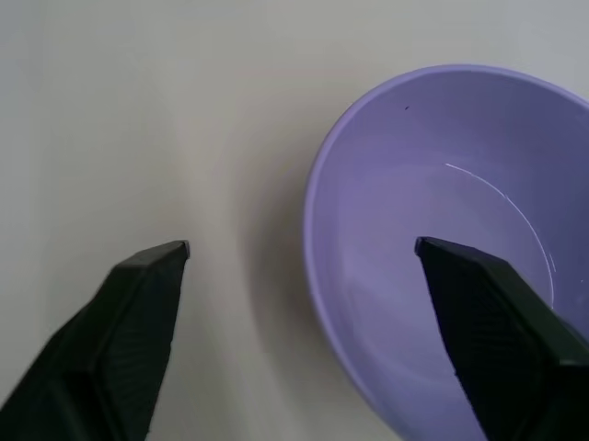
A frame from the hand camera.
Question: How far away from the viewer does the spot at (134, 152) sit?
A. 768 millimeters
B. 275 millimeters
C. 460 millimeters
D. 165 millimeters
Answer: D

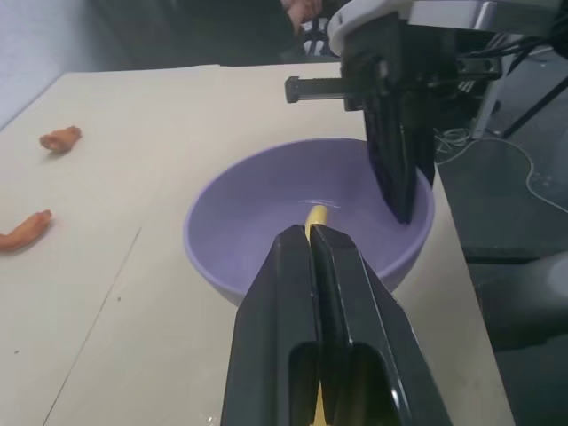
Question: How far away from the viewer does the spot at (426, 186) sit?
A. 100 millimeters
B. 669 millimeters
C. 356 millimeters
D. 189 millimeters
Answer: D

